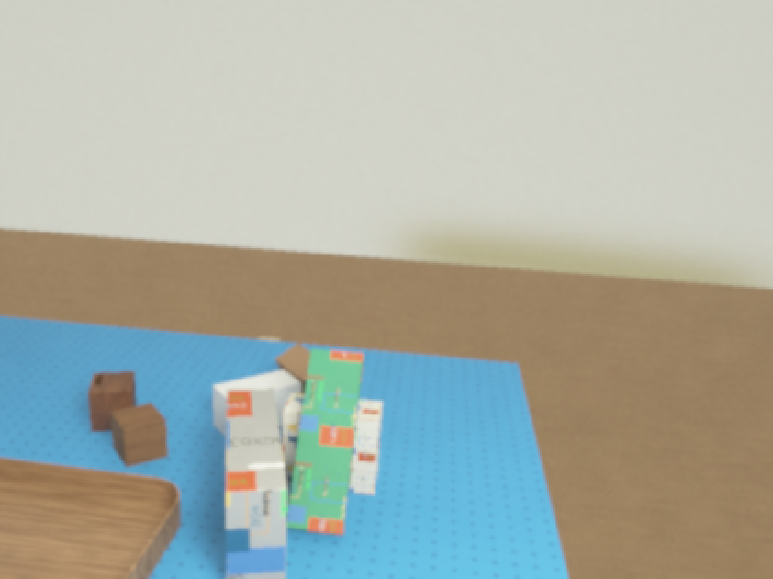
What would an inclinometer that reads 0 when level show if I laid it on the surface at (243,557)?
90 deg
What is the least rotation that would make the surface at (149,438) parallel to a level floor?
90 deg
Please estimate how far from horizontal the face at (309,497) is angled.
50 deg
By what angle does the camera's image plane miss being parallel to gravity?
17 deg
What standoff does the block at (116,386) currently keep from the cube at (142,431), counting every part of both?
1.4 in
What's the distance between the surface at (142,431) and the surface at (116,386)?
4.2 in
